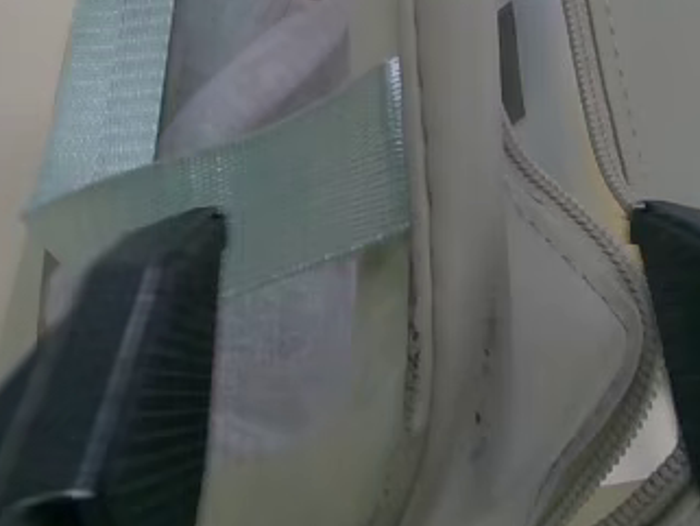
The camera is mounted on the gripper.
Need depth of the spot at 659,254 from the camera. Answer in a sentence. From the lens, the spot at 659,254 is about 94 mm away.
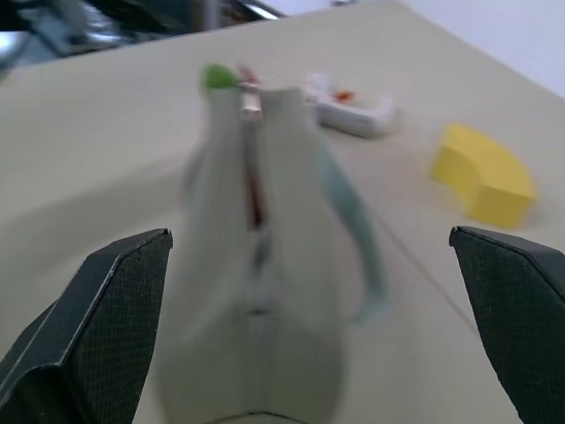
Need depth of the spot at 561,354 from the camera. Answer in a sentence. From the lens, the spot at 561,354 is about 65 mm away.
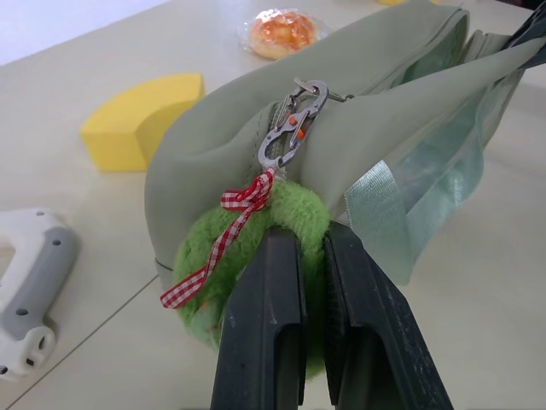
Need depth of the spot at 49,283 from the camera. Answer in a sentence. From the lens, the spot at 49,283 is about 229 mm away.
